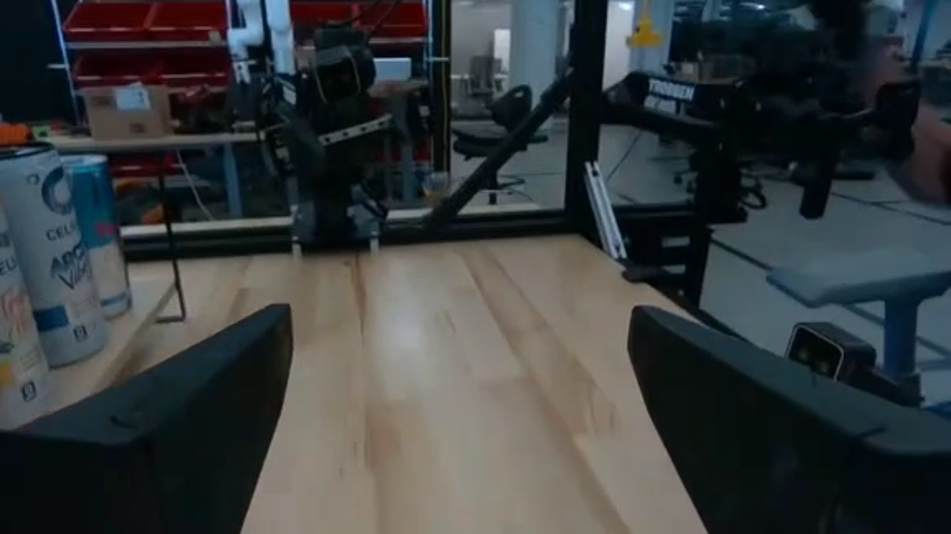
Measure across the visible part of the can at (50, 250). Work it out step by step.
Physical span ≈ 15.6 cm
Opposite edges: (10, 146), (90, 354)
Span in pixels = √((90 - 10)² + (354 - 146)²) = 223 px
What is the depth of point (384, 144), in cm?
59.6
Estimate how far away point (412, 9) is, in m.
3.999
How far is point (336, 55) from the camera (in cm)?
56.4
